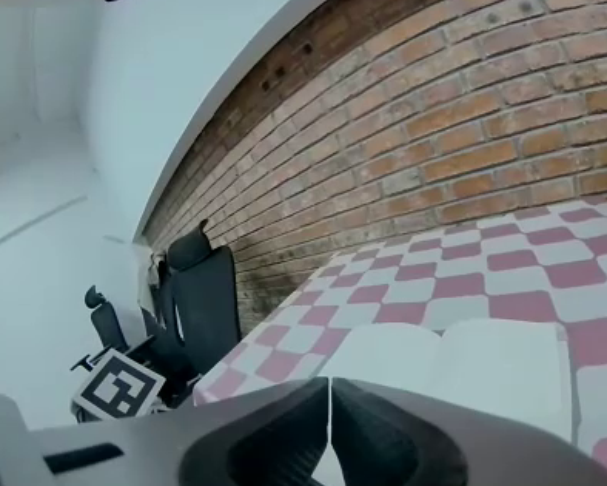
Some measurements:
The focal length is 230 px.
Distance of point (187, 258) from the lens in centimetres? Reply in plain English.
The distance between the lens and point (187, 258) is 102.8 cm.

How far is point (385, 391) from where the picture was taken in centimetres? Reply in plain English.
Point (385, 391) appears at a camera distance of 8.2 cm.

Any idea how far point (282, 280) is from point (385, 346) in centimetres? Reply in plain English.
Point (282, 280) and point (385, 346) sit about 85.0 cm from each other.

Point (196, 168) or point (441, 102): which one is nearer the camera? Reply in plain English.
From the camera's viewpoint, the closer of point (196, 168) and point (441, 102) is point (441, 102).

